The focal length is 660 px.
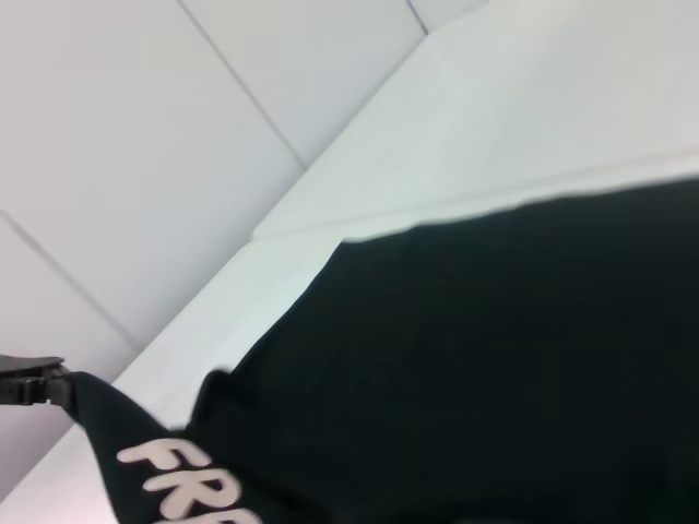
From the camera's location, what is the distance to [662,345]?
14.67 inches

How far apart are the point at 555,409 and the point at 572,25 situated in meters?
0.622

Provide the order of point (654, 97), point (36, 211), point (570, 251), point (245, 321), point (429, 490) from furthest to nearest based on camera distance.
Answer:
point (36, 211)
point (245, 321)
point (654, 97)
point (570, 251)
point (429, 490)

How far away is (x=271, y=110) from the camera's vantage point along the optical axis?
1122 millimetres

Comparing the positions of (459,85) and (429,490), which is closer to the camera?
(429,490)

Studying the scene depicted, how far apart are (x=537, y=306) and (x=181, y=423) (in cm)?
39.2

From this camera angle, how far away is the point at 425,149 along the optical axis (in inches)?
33.24

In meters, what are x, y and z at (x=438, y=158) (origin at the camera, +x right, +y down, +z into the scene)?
(0.099, -0.126, 0.792)

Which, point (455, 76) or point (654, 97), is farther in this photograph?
point (455, 76)

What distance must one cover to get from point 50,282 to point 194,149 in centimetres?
29.2

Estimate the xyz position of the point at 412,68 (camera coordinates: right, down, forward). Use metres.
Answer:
(0.102, -0.355, 1.201)

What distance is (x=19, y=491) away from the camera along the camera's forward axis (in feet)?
2.656

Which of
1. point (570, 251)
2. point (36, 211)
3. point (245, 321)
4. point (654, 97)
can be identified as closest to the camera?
point (570, 251)

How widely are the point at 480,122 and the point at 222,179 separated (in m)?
0.463

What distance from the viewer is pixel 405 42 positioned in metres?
1.292

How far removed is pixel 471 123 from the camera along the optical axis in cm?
81.2

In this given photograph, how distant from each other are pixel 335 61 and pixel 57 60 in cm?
47.2

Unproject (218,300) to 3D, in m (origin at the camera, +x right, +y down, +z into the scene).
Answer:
(-0.184, 0.050, 0.893)

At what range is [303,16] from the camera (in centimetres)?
114.9

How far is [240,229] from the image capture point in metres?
1.099

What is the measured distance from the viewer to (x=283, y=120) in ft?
3.729

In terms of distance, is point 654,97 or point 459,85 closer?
point 654,97

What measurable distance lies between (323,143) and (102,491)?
0.710 metres
